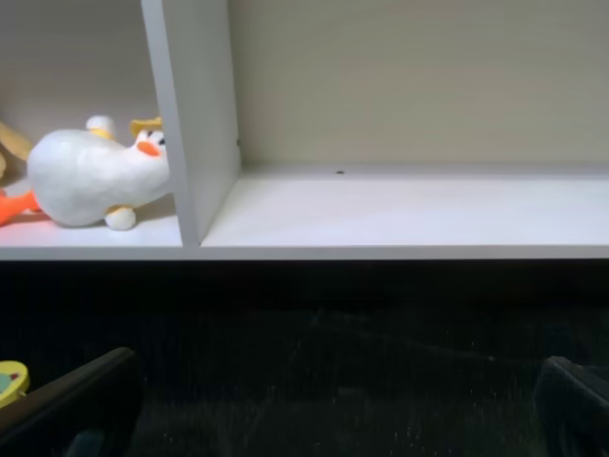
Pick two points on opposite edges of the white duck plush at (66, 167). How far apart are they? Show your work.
Real size ≈ 7.5 cm
Edge pixels: (66, 130), (66, 225)
Size in the image = 225 - 130 = 95 px
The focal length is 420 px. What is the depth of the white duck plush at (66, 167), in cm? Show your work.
Distance = focal length · real size / size in the image = 420 · 7.5 / 95 = 33.2 cm
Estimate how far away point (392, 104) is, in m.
0.459
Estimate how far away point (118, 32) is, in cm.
40.2
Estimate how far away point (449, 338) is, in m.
0.355
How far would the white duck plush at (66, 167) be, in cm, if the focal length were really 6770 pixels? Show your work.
Distance = focal length · real size / size in the image = 6770 · 7.5 / 95 = 534.5 cm
